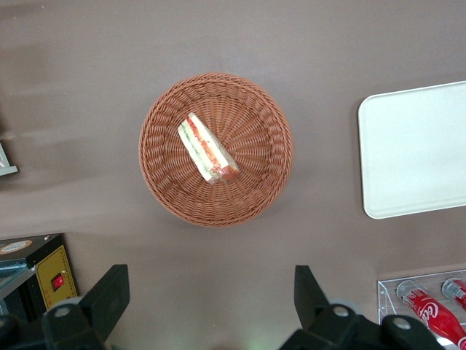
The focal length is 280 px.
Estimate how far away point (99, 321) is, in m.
0.116
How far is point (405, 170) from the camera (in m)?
0.606
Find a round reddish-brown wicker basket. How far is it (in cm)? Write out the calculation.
Position in the image: (160, 182)
Edges: (161, 95), (270, 204)
Span in the image = √((270 - 161)² + (204 - 95)²) = 154 px
Physical span ≈ 29.0 cm
Depth = focal length × physical span / span in the image = 280 × 29.0 / 154 = 52.7 cm
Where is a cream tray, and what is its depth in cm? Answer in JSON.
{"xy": [415, 149], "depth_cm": 59.6}
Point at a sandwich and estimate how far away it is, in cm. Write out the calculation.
Position in the image: (207, 149)
Edges: (192, 160), (217, 140)
Span in the image = √((217 - 192)² + (160 - 140)²) = 32 px
Physical span ≈ 5.6 cm
Depth = focal length × physical span / span in the image = 280 × 5.6 / 32 = 49.0 cm
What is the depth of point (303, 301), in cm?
12.7
